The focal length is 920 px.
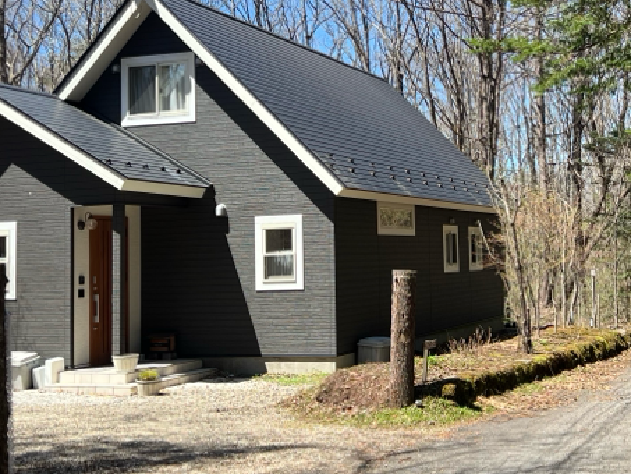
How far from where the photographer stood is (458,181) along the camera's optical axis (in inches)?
842

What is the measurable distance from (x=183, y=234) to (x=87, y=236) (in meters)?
1.58

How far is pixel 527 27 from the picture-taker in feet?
86.3

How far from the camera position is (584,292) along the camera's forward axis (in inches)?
872

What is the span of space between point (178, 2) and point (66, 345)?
21.1 feet

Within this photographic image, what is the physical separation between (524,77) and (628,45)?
2099 centimetres

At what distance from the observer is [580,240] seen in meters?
19.2

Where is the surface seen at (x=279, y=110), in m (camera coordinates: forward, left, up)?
(15.86, 0.60, 2.16)

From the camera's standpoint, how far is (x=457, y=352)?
15454mm

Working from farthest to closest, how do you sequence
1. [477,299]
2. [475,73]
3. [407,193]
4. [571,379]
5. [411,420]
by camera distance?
[475,73] > [477,299] > [407,193] > [571,379] > [411,420]

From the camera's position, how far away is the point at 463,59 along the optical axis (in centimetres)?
3057

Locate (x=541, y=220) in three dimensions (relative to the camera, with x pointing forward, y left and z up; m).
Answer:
(18.01, -4.49, 0.31)

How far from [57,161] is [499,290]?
39.0 feet

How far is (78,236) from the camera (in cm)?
1587

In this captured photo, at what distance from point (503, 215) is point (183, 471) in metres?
8.87

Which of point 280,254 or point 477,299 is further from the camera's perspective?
point 477,299

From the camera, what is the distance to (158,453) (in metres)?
9.57

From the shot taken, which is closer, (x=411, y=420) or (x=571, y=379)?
(x=411, y=420)

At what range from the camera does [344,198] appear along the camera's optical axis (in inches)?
622

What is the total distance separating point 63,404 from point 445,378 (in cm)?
537

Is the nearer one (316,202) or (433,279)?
(316,202)

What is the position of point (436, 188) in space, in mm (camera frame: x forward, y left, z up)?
(19351, -2569, 1016)

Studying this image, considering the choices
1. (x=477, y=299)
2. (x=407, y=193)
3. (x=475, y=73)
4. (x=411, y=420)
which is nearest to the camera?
(x=411, y=420)
